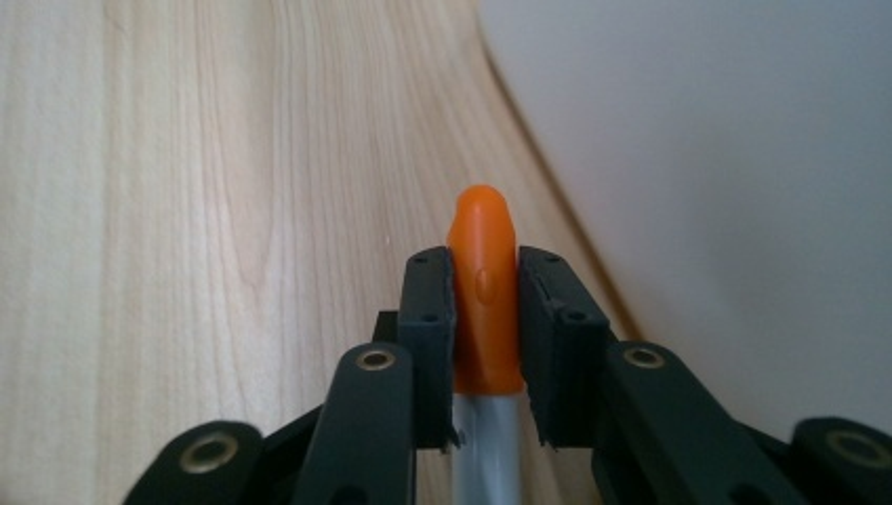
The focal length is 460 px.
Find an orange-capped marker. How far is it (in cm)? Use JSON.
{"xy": [480, 240], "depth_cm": 10.0}
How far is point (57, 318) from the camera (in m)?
0.117
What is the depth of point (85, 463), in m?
0.107
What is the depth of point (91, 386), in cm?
11.2
